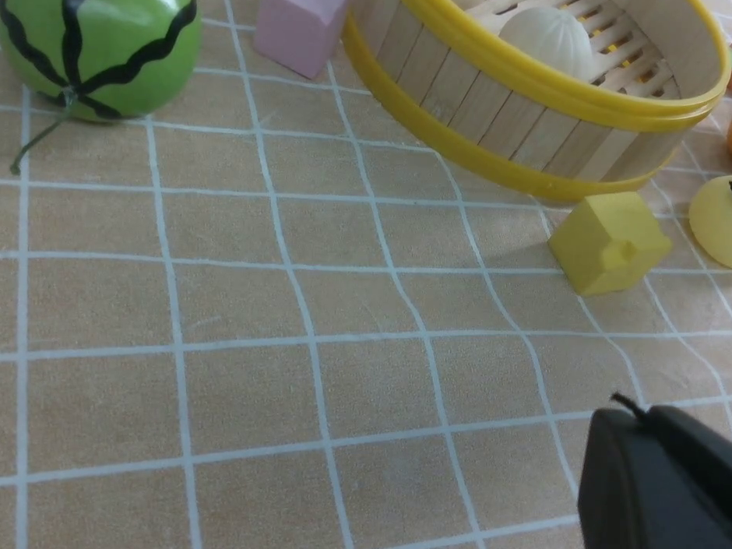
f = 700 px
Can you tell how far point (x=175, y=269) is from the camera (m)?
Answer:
Looks like 0.272 m.
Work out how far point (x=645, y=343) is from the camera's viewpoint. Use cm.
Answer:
Looks like 33.9 cm.
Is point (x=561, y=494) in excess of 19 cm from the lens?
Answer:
yes
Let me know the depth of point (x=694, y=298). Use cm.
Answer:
Point (x=694, y=298) sits about 37.3 cm away.
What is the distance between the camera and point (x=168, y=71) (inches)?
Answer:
Roughly 10.9 in from the viewpoint.
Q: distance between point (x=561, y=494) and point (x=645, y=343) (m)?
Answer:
That's roughly 0.102 m.
